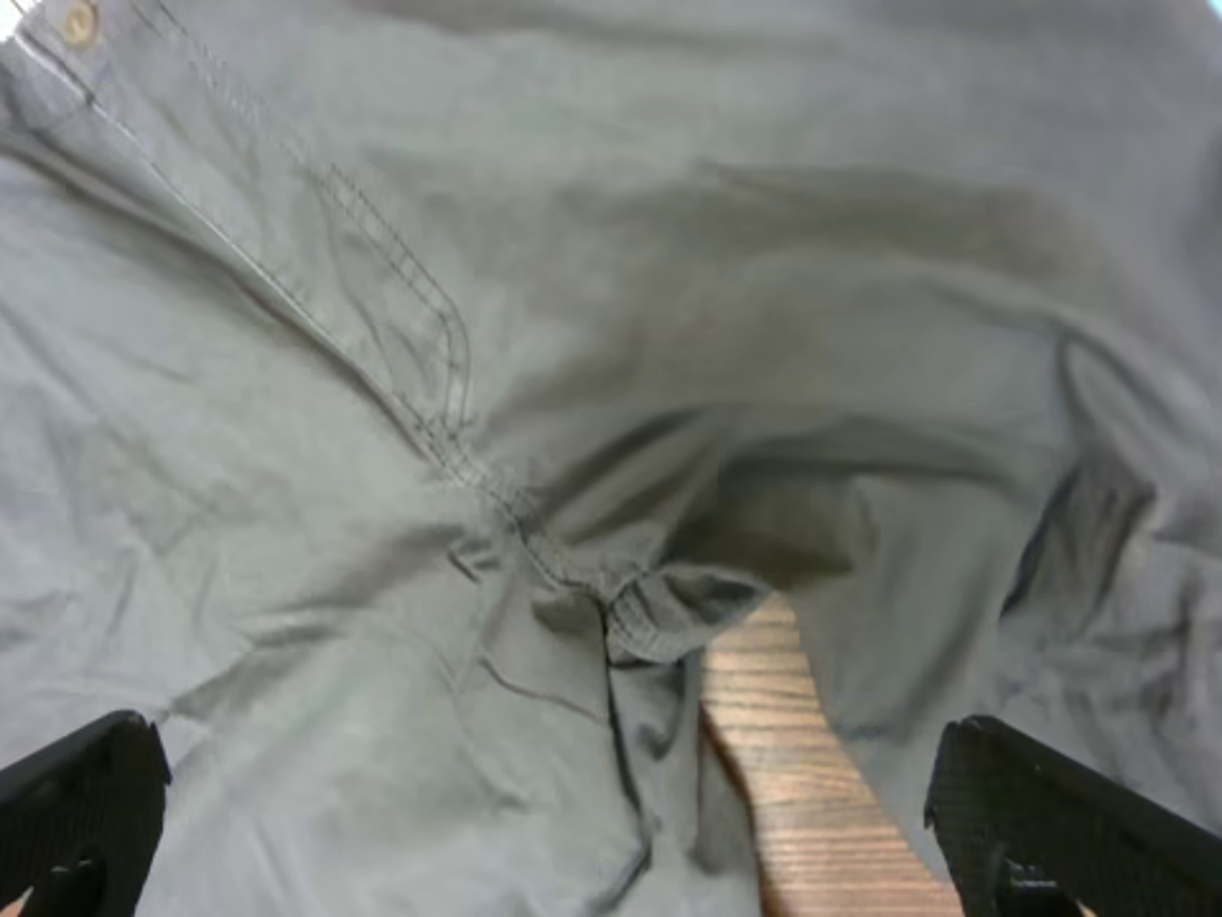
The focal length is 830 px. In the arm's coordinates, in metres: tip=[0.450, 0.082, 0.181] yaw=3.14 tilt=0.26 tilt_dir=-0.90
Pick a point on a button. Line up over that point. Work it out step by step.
Button: at (82, 39)
Where the gripper would land: (643, 437)
Offset right in the picture ≈ -0.196 m
Offset up in the picture ≈ 0.132 m
Picture right, in the arm's axes = (cos(yaw), sin(yaw)) = (cos(3.14), sin(3.14)) = (-1.000, 0.002)
Picture up, in the arm's axes = (-sin(yaw), cos(yaw)) = (-0.002, -1.000)
Move = offset right · picture right + offset up · picture up = -0.196 · (-1.000, 0.002) + 0.132 · (-0.002, -1.000) = (0.196, -0.132) m
Goal = tip + move = (0.450, 0.082) + (0.196, -0.132) = (0.646, -0.050) m
Length of the move = √(0.196² + (-0.132)²) = 0.236 m
Lined up already (within 0.02 m)? 0.236 ≥ 0.02, so no
